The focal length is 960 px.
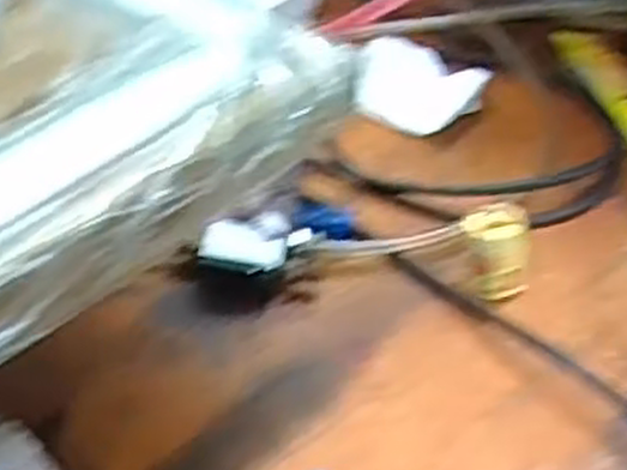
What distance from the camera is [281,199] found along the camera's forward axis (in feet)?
1.527

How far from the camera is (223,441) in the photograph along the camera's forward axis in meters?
0.393

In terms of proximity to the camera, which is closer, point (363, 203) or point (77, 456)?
point (77, 456)

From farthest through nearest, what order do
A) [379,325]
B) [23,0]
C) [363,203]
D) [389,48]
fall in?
[389,48], [363,203], [379,325], [23,0]

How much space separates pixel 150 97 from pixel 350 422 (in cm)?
16.5

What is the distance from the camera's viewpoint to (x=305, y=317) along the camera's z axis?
0.445 meters

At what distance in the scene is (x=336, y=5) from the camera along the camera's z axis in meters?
0.692

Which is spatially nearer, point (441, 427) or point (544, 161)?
point (441, 427)

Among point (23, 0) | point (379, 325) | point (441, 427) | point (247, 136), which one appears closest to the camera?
point (247, 136)

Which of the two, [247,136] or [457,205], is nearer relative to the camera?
[247,136]

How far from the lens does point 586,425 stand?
0.410 meters

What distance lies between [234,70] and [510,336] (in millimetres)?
193

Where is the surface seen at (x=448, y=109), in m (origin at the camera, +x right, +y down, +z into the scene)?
(0.077, -0.071, 0.556)

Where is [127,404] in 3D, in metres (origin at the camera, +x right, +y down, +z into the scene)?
(-0.078, 0.071, 0.399)

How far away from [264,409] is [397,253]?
0.115m

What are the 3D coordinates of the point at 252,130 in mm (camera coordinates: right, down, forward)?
(-20, -33, 307)

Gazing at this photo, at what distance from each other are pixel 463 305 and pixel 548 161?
12.8 cm

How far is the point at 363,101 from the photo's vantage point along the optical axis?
0.559m

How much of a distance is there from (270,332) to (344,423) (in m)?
0.059

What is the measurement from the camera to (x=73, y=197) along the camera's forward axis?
278mm

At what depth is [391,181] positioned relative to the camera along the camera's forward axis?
52.2 cm

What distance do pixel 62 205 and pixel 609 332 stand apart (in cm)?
27.5

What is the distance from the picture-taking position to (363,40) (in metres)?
0.582
